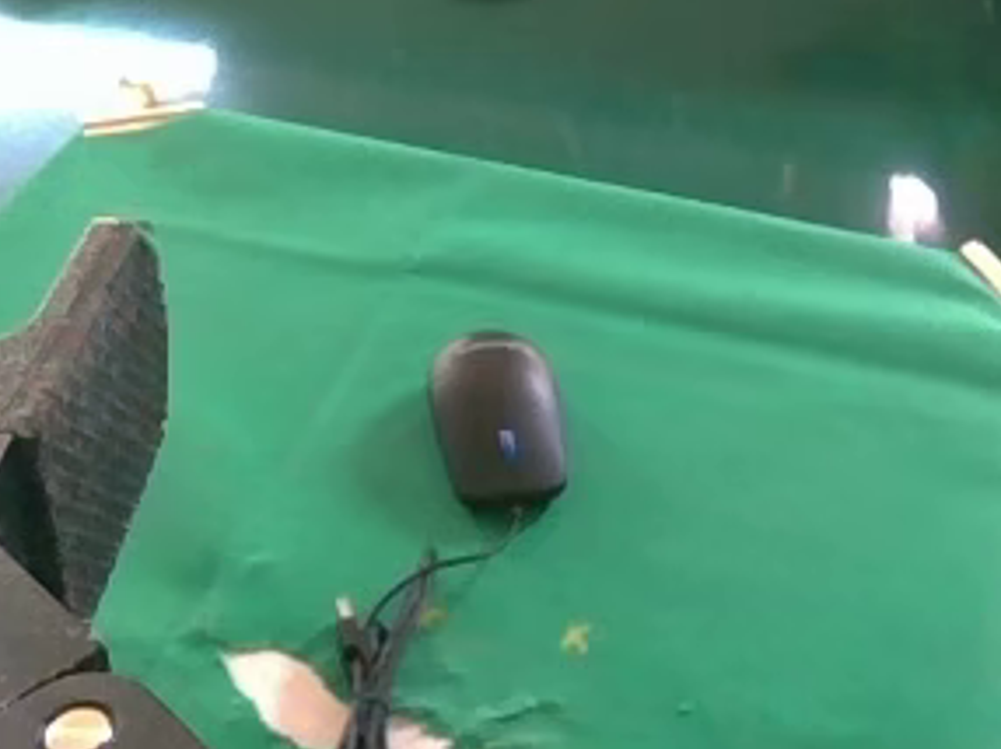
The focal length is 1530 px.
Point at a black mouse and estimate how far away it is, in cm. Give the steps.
Pixel: (498, 418)
Edge pixels: (435, 439), (565, 410)
Size in the image = √((565 - 435)² + (439 - 410)²) = 133 px
Actual size ≈ 6.2 cm
Distance = focal length · actual size / size in the image = 1530 · 6.2 / 133 = 71.3 cm
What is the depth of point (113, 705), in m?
0.087
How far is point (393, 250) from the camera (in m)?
0.854
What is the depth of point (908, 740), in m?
0.601
